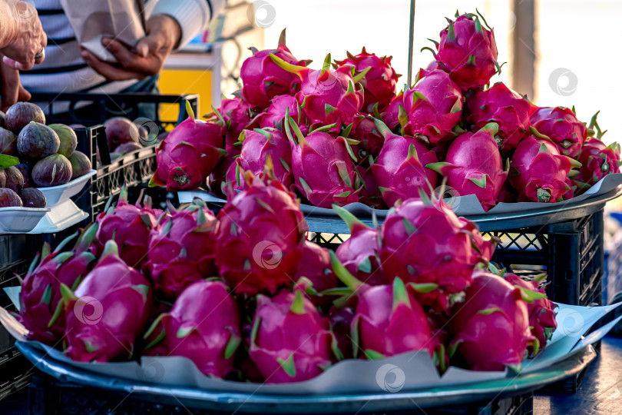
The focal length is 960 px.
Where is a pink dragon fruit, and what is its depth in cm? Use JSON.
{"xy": [259, 237], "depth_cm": 98.1}
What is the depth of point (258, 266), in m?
0.989
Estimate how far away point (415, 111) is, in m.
1.450
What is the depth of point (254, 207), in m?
0.988
